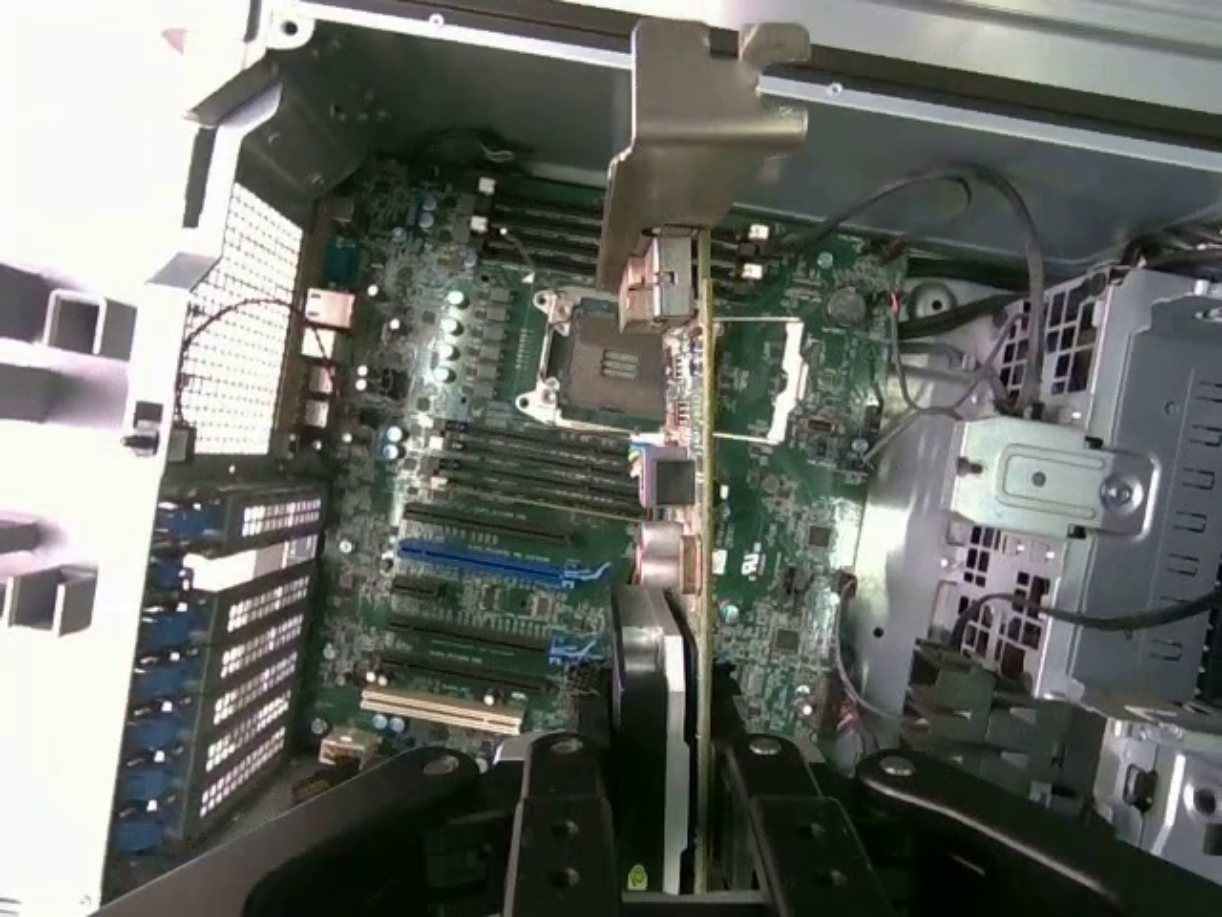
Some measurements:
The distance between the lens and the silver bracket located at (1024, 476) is 0.324 metres.
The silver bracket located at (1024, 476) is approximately 0.047 metres in width.
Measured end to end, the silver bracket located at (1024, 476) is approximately 0.089 metres.
